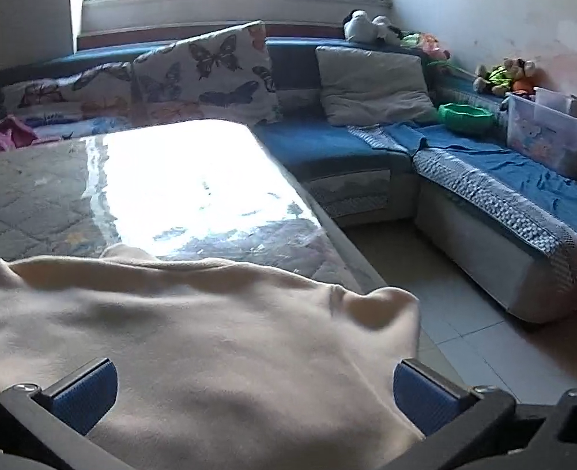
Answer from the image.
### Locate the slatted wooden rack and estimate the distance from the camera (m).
no slatted wooden rack visible

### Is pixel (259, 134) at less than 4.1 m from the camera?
yep

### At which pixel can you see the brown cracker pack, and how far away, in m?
no brown cracker pack in view

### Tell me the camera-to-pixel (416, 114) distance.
around 1.96 m

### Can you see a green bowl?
yep

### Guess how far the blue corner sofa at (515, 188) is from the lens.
around 1.31 m

